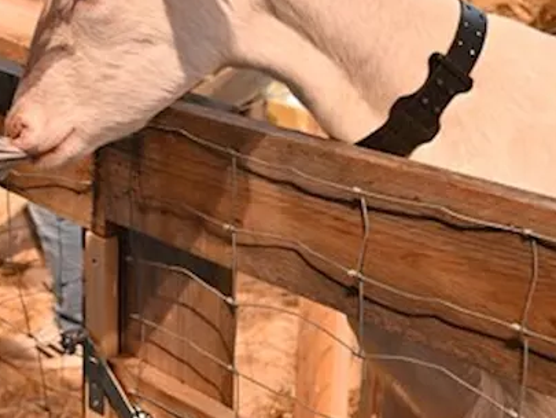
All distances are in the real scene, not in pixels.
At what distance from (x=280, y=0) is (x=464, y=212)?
0.79 metres

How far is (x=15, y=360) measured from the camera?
15.2 ft

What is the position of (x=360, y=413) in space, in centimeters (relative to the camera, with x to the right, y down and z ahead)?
(20, 51, 314)

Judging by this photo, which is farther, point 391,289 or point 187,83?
point 187,83

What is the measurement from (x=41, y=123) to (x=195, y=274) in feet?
1.21

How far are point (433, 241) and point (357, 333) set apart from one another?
0.29 m

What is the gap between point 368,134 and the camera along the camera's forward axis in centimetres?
218

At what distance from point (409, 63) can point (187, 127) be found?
0.50 m

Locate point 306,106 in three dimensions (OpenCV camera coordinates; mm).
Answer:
(51, -190, 2289)

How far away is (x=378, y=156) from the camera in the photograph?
1.60 meters

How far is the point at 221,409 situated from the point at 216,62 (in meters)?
0.61

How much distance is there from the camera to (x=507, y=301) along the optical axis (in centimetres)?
151

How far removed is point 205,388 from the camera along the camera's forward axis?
2.12 m

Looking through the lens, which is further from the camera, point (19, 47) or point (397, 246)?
point (19, 47)

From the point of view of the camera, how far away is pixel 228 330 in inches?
85.0

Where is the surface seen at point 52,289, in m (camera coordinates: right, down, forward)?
(-0.94, 0.34, 5.07)

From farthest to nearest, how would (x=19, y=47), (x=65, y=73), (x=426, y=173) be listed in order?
(x=19, y=47) > (x=65, y=73) > (x=426, y=173)

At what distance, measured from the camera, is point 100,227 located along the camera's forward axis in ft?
6.63

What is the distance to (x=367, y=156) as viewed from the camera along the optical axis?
1603 mm

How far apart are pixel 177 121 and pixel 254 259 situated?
25 centimetres

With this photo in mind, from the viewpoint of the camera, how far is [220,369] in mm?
2140

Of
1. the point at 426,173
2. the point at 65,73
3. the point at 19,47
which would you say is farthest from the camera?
the point at 19,47
